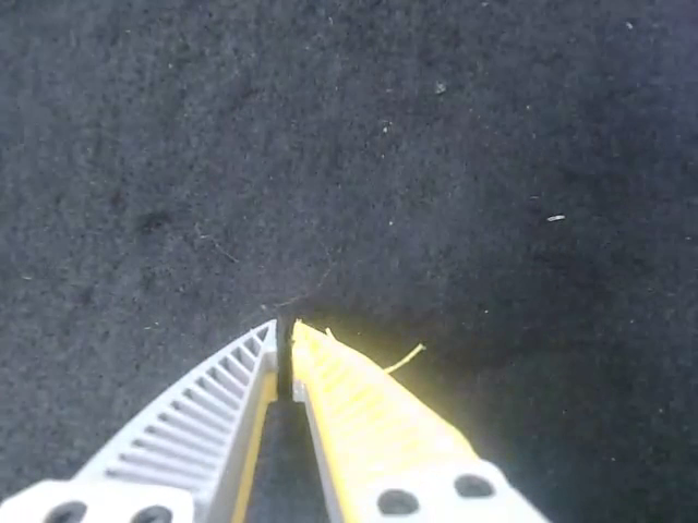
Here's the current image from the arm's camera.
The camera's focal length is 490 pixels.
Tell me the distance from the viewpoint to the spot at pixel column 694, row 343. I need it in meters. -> 0.138 m
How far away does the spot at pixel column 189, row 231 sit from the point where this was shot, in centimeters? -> 14.4 cm
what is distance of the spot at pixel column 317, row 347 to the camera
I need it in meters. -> 0.115 m
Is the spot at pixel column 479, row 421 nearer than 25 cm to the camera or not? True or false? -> true
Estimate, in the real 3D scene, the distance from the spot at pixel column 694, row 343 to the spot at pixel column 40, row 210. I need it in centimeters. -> 18.9 cm
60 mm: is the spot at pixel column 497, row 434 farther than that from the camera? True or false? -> true
